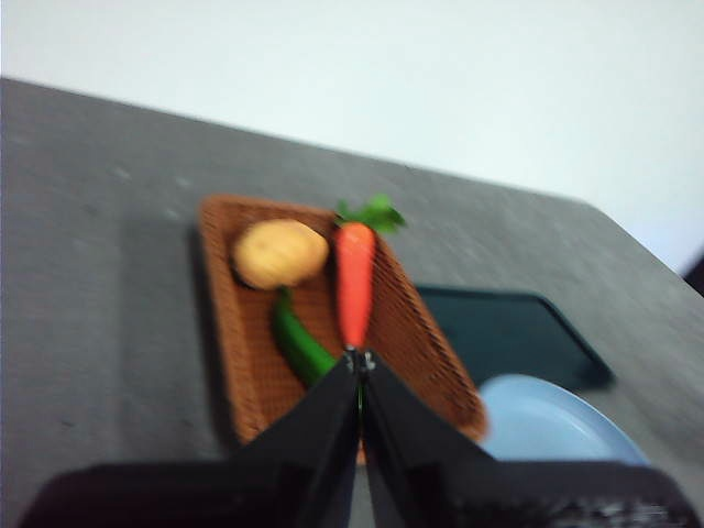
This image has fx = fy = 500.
**Question:** How much distance lies between the carrot seen at 354,281 and the pepper seen at 299,340, point to point?
**Answer:** Approx. 97 mm.

**Question:** Relative to the camera, is the carrot seen at 354,281 nearer than the pepper seen at 299,340?
**Answer:** Nope.

**Question:** What is the distance between the camera and the spot at pixel 594,75?
**Answer:** Approx. 941 mm.

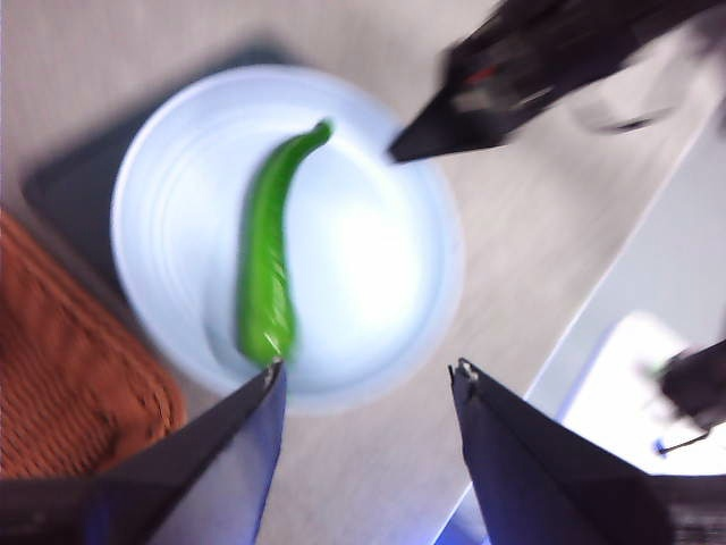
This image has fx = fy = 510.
**Question:** How much distance lies between the spot at pixel 10,131 and the spot at pixel 555,447, point to point?
**Answer:** Approx. 486 mm.

**Question:** Relative to the camera, is the spot at pixel 509,368 nearer than the spot at pixel 284,501?
**Answer:** Nope.

**Question:** What is the distance between the camera and the spot at pixel 546,290?
**Answer:** Approx. 493 mm.

